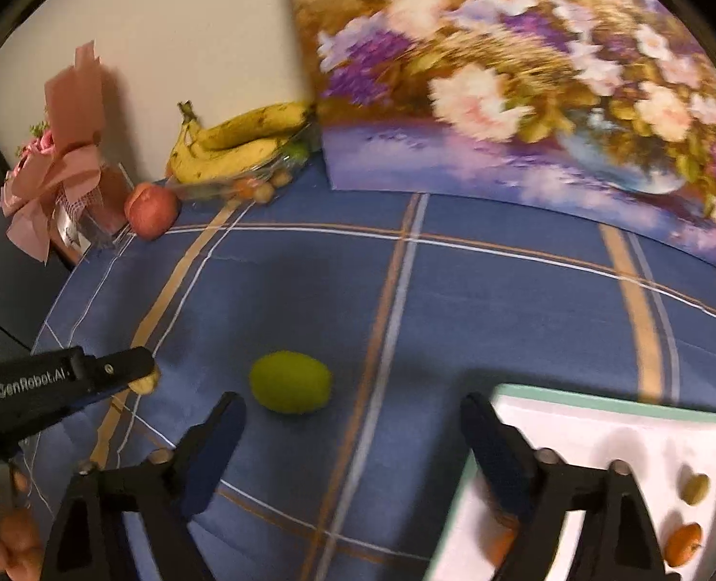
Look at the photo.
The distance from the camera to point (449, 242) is 23 centimeters.
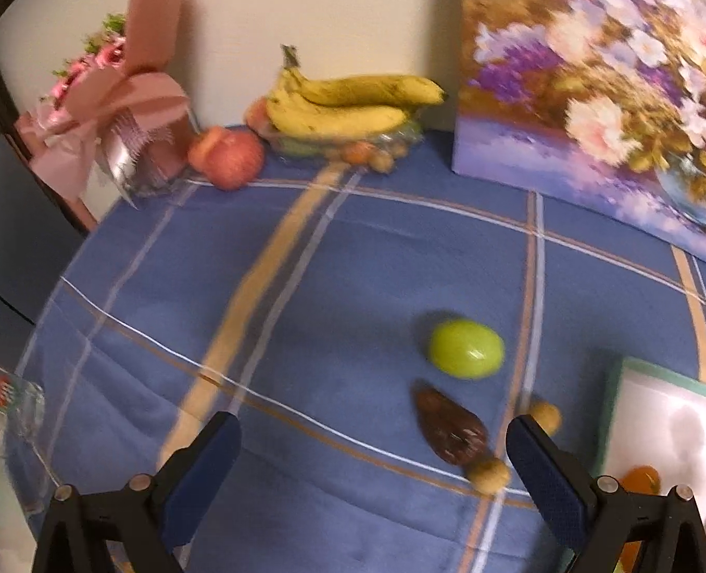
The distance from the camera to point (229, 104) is 45 centimeters.
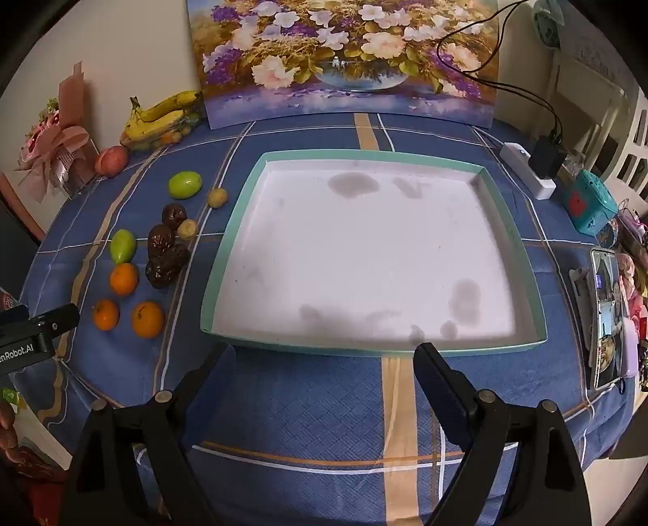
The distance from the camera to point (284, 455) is 15 centimeters.
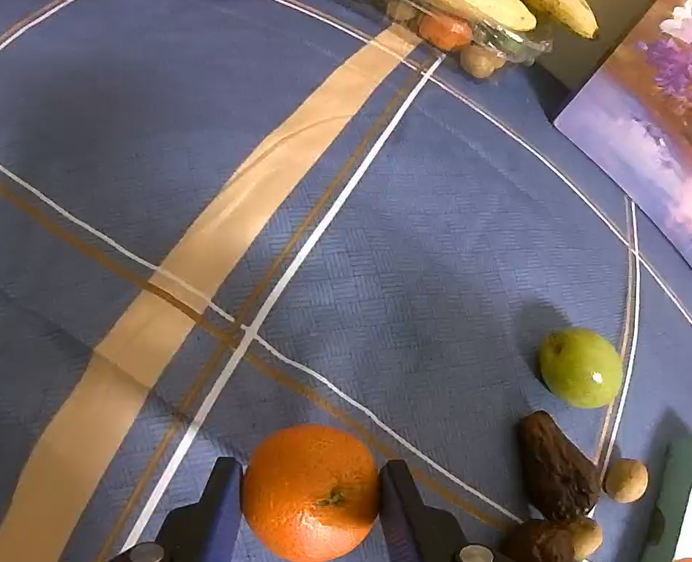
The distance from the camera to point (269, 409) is 16 centimeters.
